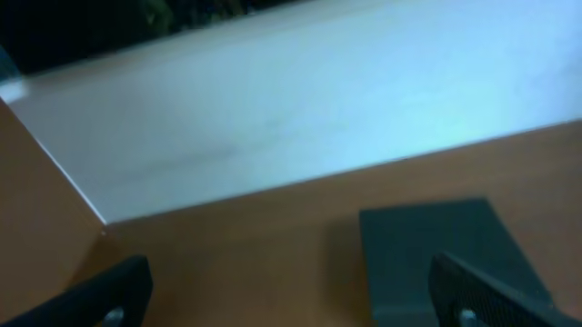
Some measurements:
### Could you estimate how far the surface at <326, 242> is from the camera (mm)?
In this image, the depth of the surface at <326, 242> is roughly 570mm.

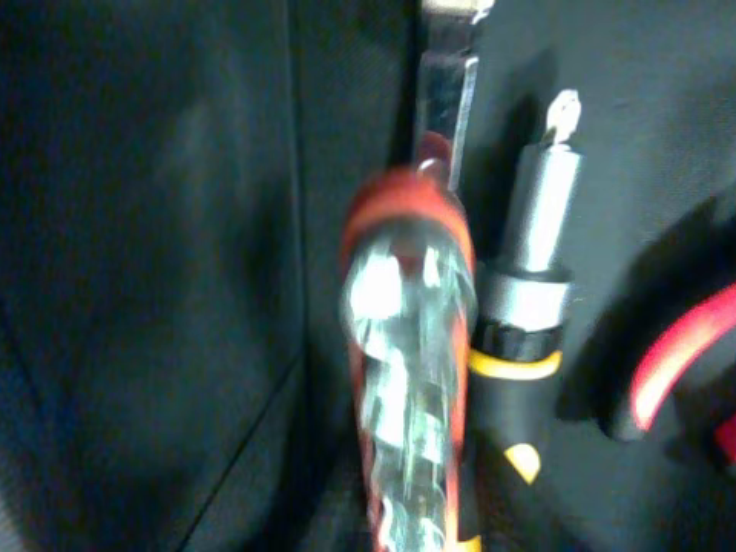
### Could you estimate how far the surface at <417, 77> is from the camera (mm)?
In this image, the depth of the surface at <417, 77> is roughly 104mm.

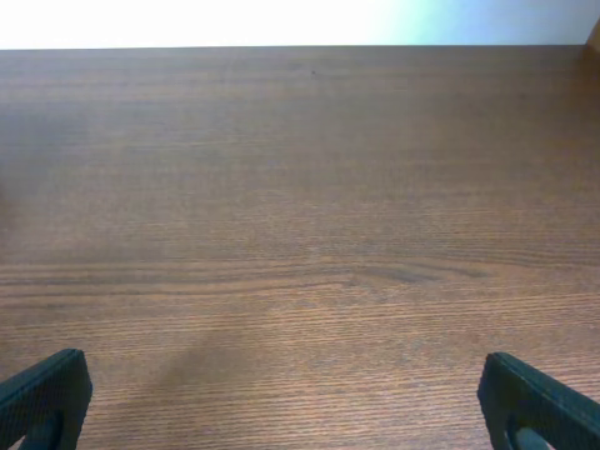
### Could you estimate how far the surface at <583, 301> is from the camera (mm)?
In this image, the depth of the surface at <583, 301> is roughly 288mm.

